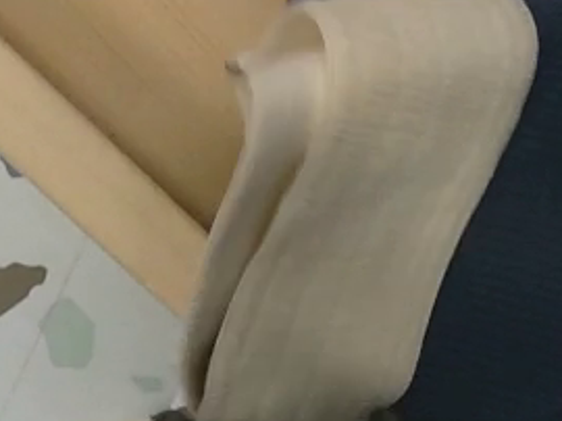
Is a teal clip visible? No.
Is there a beige waistband in this image? Yes.
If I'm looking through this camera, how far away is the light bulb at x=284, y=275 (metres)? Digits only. No light bulb visible.
